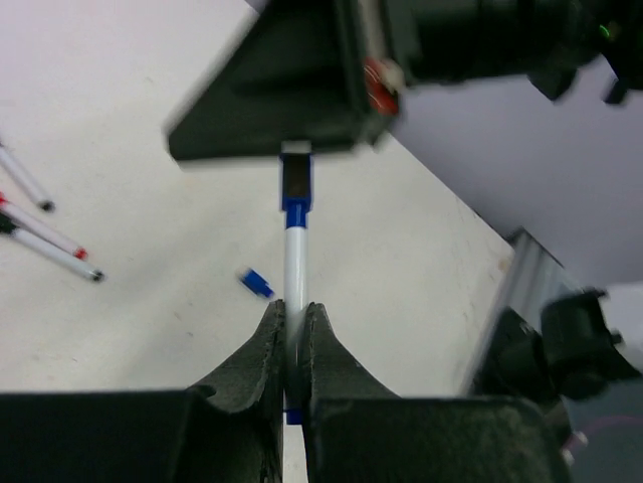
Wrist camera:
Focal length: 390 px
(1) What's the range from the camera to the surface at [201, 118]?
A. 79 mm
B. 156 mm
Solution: B
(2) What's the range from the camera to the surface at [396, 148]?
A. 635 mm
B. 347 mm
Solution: A
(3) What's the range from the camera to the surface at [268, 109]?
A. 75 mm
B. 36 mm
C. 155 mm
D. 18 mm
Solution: C
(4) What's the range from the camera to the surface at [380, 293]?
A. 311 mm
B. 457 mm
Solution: B
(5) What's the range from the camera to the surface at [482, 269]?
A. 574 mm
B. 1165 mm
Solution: A
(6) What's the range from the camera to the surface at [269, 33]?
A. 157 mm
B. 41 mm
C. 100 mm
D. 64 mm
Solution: A
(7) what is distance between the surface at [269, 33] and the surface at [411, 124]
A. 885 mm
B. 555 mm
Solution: B
